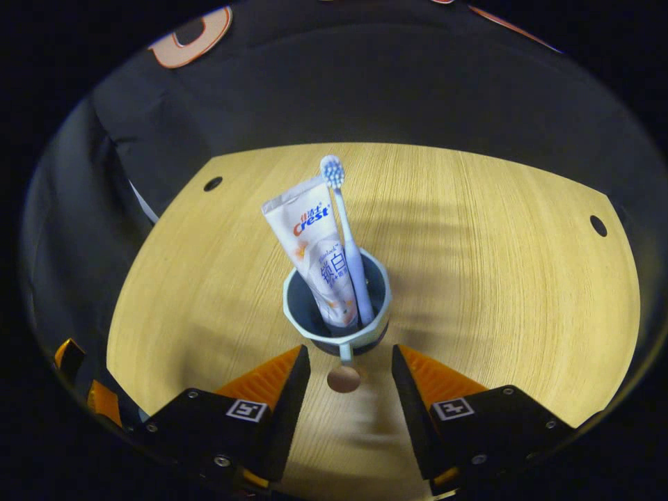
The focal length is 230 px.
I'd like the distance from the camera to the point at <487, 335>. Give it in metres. It's about 0.150 m away.
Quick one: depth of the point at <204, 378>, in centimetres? The point at <204, 378> sits about 17.8 cm away.
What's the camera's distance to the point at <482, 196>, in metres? The depth is 0.229 m.
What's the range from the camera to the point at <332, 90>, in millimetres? Approximately 241 mm.
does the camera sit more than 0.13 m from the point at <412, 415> No.
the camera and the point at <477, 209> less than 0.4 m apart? Yes.
